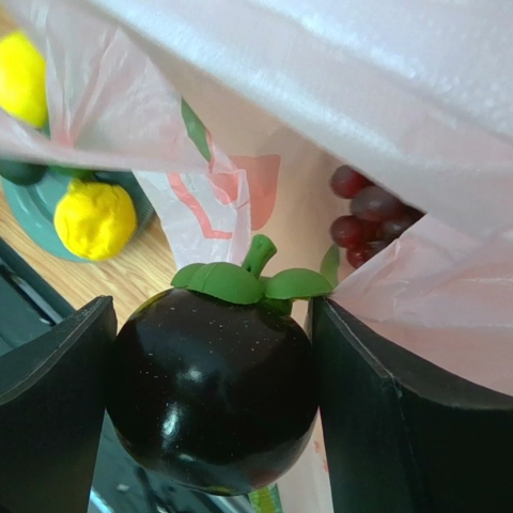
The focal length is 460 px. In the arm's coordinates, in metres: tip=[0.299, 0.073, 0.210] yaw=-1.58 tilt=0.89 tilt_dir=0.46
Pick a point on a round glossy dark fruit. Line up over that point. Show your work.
Round glossy dark fruit: at (211, 390)
Going straight down, the gripper lands at: (209, 307)
Offset right in the picture ~ 0.018 m
Offset up in the picture ~ -0.014 m
Picture right, in the arm's axes = (cos(yaw), sin(yaw)) = (cos(-1.58), sin(-1.58)) = (-0.009, -1.000)
Picture up, in the arm's axes = (-sin(yaw), cos(yaw)) = (1.000, -0.009)
Move = offset right * picture right + offset up * picture up = 0.018 * (-0.009, -1.000) + (-0.014) * (1.000, -0.009) = (-0.014, -0.018) m
Target = tip + move = (0.299, 0.073) + (-0.014, -0.018) = (0.285, 0.055) m
Distance to move = sqrt((-0.014)**2 + (-0.018)**2) = 0.023 m
Lined up to begin with (within 0.02 m)? 0.023 >= 0.02, so no
